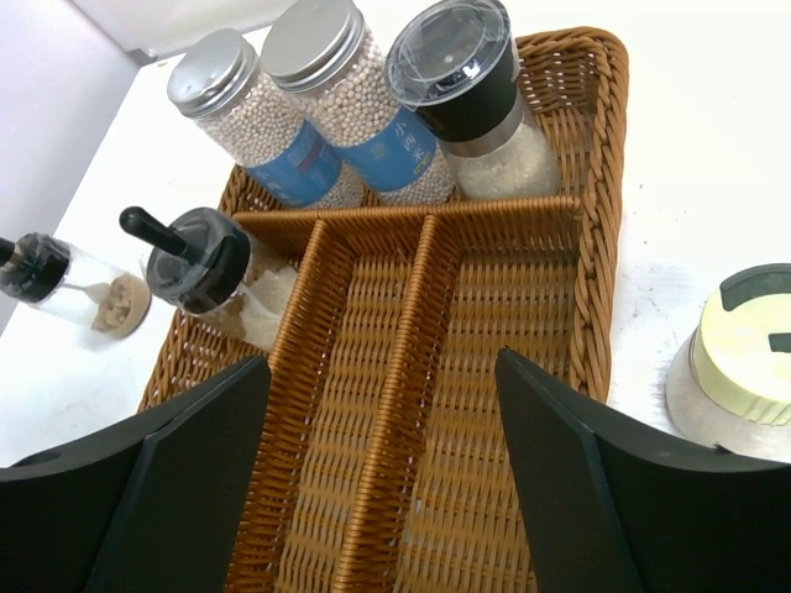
> Under 60 millimetres from my fingertips to the black-collared grinder jar seen at 464,85?
no
> Looking at this photo, what's the depth of the squat cream-lidded jar seen at 743,357 (mm)? No need to be exact.
I'd say 153 millimetres.
> Is the squat cream-lidded jar seen at 743,357 on the gripper's right or left side?
Looks like right.
